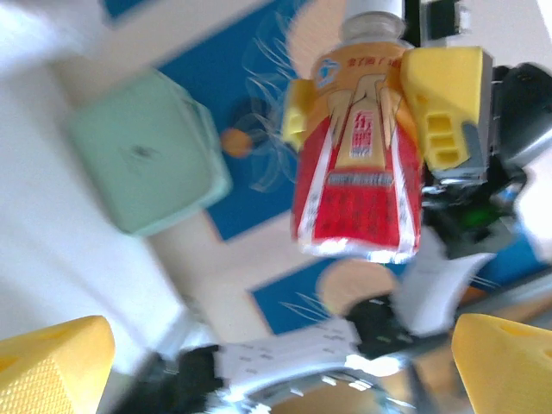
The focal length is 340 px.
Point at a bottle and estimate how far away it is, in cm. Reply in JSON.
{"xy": [357, 204], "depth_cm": 13.1}
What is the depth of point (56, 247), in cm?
48.5
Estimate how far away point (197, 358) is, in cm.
46.3
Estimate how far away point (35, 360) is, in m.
0.07
